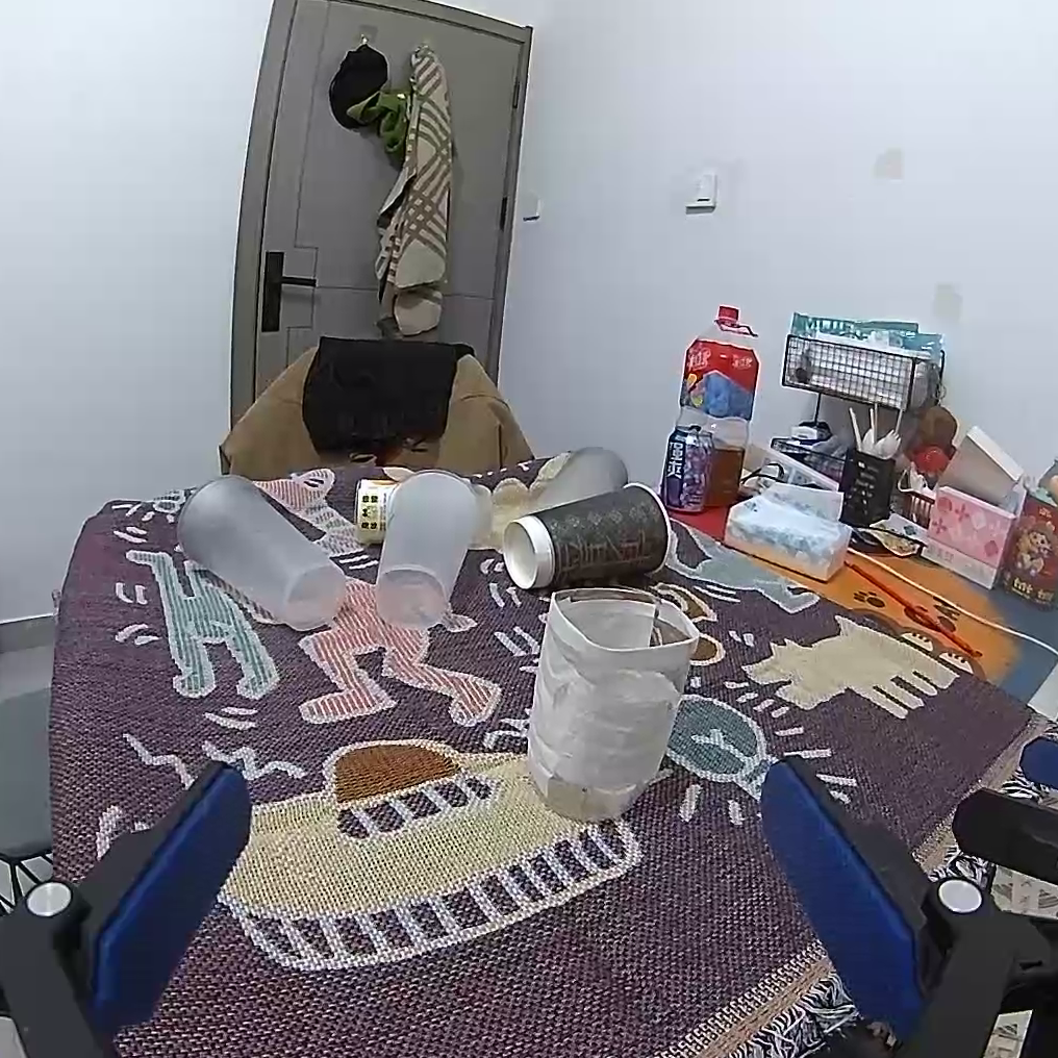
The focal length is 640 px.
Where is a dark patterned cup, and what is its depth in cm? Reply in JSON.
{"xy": [593, 537], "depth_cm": 55.2}
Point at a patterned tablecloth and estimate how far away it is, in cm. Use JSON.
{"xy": [400, 917], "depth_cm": 24.5}
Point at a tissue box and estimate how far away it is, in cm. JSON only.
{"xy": [790, 537], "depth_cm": 69.3}
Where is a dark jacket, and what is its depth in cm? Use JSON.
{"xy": [384, 407], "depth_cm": 119.7}
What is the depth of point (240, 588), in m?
0.48
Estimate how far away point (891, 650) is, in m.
0.51
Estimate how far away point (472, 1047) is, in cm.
19.0
